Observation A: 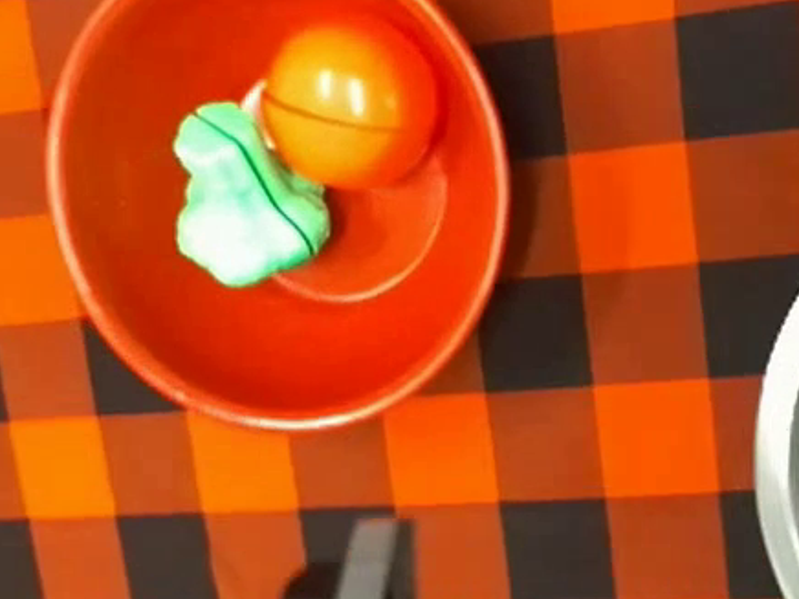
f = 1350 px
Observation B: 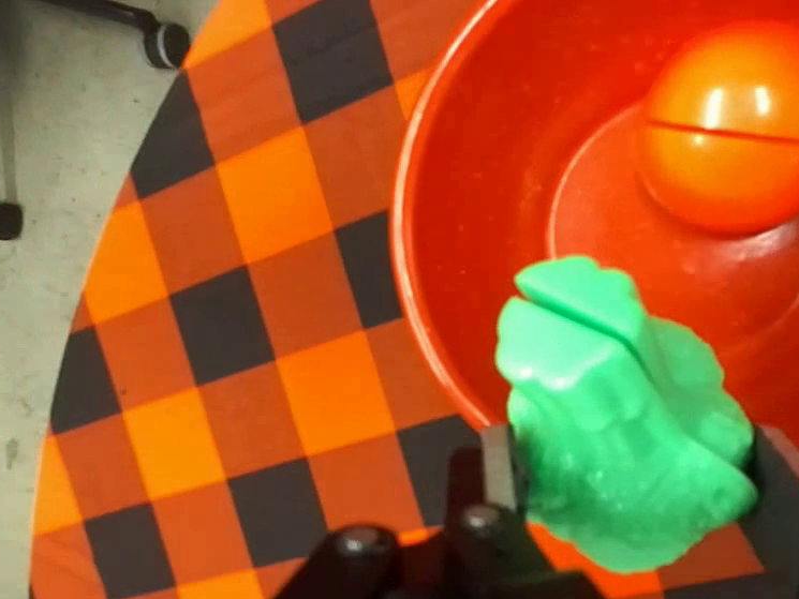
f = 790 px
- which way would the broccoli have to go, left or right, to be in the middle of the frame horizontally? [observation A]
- Right
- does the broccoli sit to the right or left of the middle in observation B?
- Right
